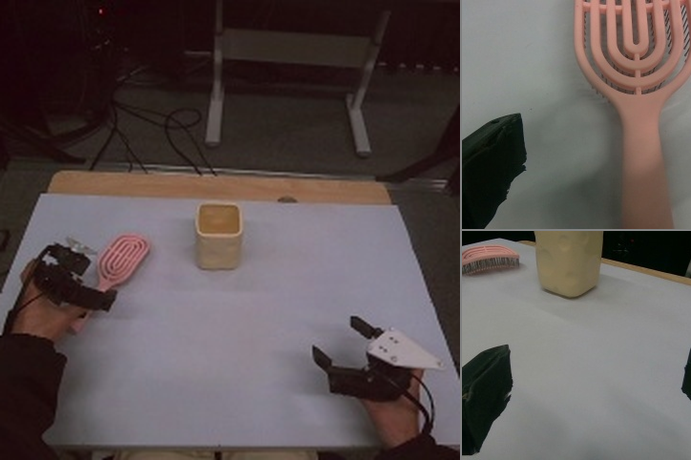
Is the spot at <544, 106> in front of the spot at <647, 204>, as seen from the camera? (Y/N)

N

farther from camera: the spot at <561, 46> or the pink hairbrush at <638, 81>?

spot at <561, 46>

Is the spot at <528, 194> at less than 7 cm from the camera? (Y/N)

N

